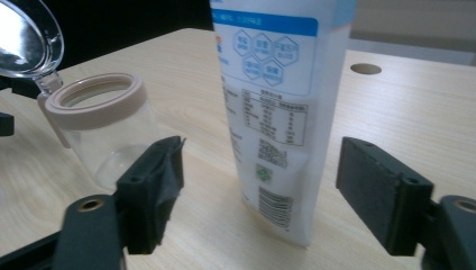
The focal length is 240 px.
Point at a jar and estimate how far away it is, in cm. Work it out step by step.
Pixel: (106, 129)
Edge pixels: (70, 147), (146, 98)
Apparent span = √((146 - 70)² + (147 - 98)²) = 90 px
Real span ≈ 7.7 cm
Depth = focal length × real span / apparent span = 240 × 7.7 / 90 = 20.5 cm
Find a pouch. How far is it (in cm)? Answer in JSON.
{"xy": [275, 113], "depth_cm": 13.3}
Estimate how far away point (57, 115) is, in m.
0.189
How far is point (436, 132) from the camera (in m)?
0.277
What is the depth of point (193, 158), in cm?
27.0
